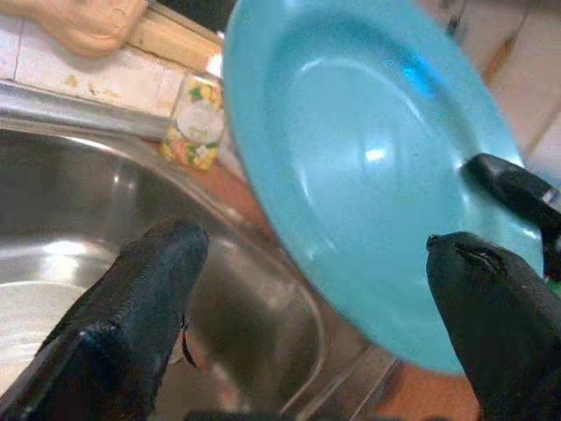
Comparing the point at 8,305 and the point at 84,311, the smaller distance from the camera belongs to the point at 84,311.
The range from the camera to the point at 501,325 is 72 millimeters.
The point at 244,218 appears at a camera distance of 415 millimeters.
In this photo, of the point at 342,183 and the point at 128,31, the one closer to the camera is the point at 342,183.
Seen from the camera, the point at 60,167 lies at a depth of 401 millimeters.
